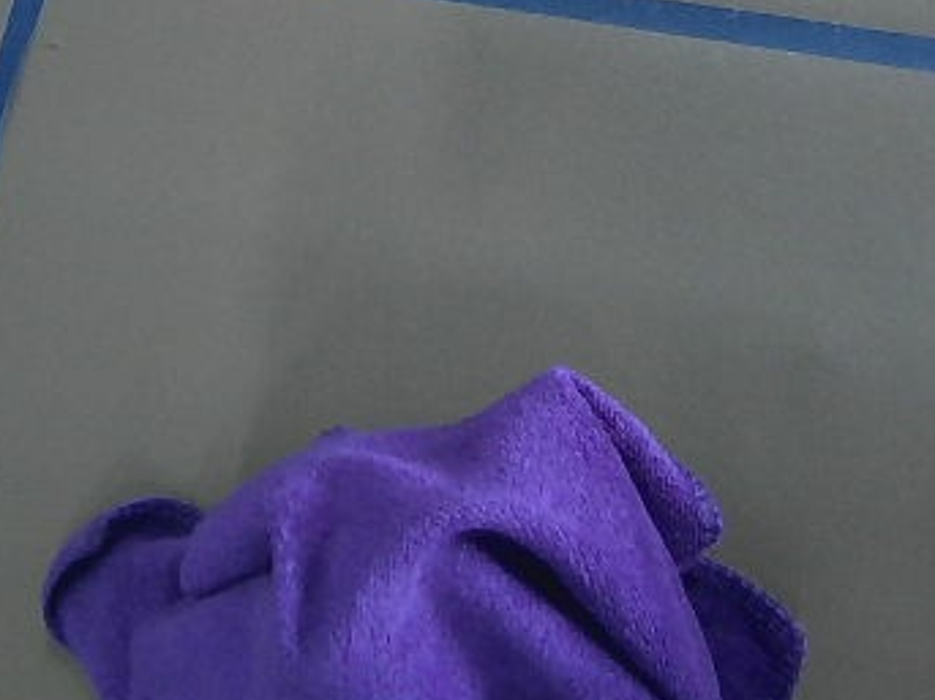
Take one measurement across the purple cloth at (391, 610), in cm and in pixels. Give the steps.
True span ≈ 19.2 cm
Opposite edges: (44, 610), (780, 610)
Span in the image = 780 - 44 = 736 px
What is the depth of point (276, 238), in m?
0.362
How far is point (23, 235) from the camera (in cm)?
37.0
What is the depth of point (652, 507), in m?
0.302
